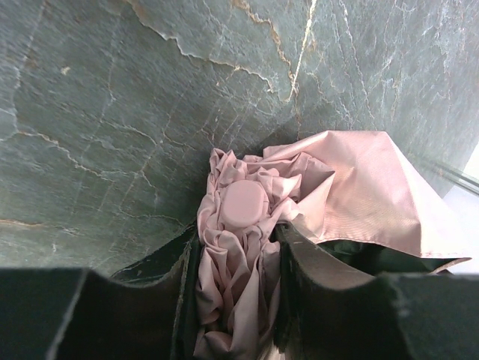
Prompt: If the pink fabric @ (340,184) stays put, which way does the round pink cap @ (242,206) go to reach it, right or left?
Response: right

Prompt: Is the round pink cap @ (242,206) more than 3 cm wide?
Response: No

